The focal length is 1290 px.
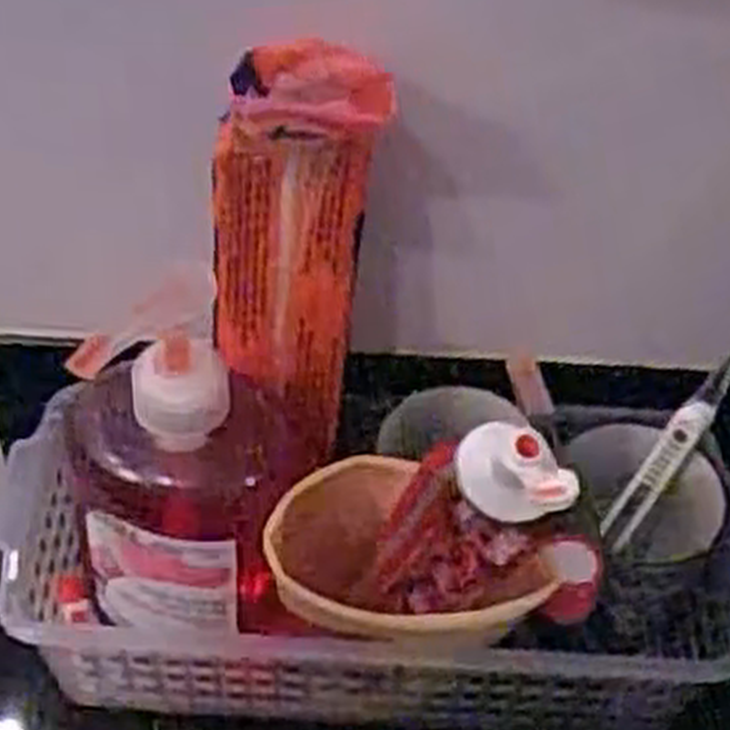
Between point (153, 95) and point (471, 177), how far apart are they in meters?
0.127

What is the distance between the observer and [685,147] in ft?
1.618

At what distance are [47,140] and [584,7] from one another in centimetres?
20.4

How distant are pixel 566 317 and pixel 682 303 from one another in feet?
0.156

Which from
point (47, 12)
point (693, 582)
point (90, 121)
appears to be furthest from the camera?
point (693, 582)

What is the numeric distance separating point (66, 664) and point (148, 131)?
0.221m

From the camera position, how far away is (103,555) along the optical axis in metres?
0.514

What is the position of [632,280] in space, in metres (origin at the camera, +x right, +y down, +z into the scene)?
(0.110, -0.035, 0.537)

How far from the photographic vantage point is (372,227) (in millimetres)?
511

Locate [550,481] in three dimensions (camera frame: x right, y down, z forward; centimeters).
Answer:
(5.6, 3.5, 39.5)

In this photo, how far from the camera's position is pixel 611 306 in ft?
1.790

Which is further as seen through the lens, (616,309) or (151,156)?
(616,309)

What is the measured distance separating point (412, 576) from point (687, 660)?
11.1 cm

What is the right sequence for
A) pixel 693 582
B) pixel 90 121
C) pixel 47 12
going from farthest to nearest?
pixel 693 582
pixel 90 121
pixel 47 12

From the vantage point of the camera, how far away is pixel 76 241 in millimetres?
538

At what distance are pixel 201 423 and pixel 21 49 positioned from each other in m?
0.145

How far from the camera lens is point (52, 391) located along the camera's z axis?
21.70 inches

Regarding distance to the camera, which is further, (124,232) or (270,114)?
(124,232)

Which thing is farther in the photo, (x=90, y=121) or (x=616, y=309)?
(x=616, y=309)

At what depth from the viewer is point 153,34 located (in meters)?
0.405

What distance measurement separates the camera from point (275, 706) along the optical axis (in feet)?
1.798

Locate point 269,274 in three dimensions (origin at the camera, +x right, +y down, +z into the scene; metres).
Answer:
(-0.038, -0.036, 0.506)

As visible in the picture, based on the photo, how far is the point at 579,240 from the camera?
524mm
